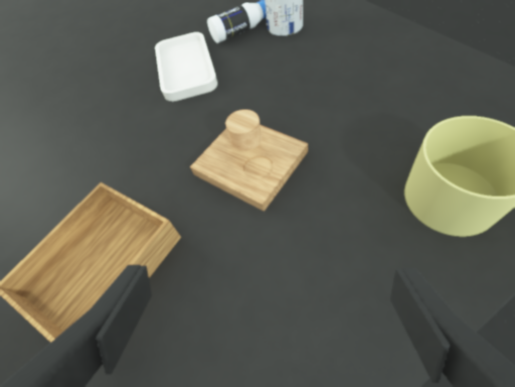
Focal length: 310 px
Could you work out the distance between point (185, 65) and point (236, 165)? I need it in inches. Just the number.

10.6

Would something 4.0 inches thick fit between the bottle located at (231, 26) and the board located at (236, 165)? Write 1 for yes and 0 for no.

1

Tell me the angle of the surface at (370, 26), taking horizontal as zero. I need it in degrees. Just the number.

0

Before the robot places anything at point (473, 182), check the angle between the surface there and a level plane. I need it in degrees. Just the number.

0

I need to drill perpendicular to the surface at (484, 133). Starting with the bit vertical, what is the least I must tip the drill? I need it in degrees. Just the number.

89

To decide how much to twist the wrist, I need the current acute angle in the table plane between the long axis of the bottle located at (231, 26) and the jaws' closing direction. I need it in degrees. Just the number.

32

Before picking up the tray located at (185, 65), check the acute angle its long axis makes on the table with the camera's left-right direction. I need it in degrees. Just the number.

75

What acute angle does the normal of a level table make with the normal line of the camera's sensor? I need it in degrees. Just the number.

35

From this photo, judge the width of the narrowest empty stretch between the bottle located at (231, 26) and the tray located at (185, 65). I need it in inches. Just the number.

0.7

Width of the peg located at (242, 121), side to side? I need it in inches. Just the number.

1.7

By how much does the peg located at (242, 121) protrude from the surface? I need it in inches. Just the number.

1.3

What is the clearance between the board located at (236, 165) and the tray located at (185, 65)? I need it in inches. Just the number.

3.9

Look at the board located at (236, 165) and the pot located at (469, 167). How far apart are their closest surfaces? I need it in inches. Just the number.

5.0

